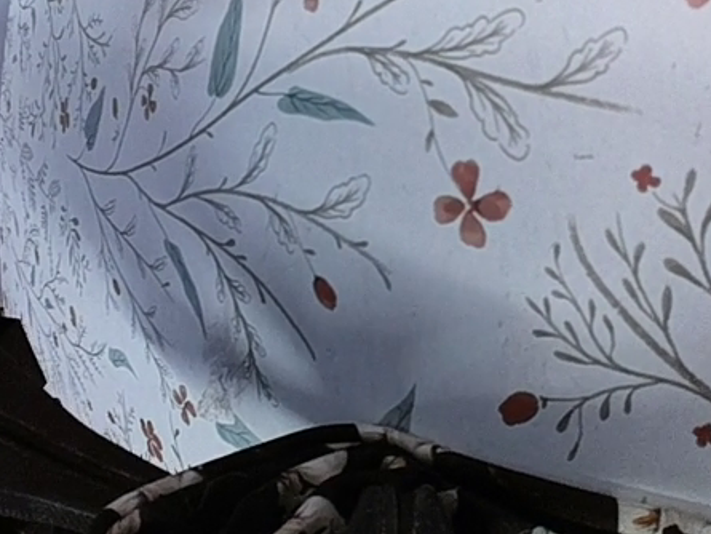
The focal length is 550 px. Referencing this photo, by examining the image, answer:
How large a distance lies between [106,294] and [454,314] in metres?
0.178

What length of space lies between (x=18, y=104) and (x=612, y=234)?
1.325 ft

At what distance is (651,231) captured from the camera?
2.72 inches

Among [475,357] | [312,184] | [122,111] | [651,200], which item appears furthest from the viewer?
[122,111]

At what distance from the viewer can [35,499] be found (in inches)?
3.40

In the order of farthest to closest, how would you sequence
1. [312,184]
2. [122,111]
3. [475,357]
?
[122,111] > [312,184] > [475,357]

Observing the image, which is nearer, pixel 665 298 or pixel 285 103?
pixel 665 298

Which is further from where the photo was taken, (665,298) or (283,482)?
(283,482)

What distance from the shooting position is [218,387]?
0.527 feet

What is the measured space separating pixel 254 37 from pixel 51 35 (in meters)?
0.214

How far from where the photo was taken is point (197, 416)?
0.571 ft

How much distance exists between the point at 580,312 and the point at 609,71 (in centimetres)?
3.7

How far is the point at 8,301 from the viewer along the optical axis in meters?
0.435

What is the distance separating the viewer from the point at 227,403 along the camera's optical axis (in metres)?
0.157

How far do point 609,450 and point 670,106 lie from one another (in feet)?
0.176

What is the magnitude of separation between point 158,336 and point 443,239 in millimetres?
128

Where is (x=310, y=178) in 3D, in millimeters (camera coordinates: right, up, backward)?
(-10, 19, -117)

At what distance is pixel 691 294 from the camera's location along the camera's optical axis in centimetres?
6.6

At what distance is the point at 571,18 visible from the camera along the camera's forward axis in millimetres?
72

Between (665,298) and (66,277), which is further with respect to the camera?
(66,277)

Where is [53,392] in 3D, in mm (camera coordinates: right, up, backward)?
(-216, -92, -344)

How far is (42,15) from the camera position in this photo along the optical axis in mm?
277

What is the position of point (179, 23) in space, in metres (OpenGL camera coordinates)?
(-0.056, 0.074, -0.151)
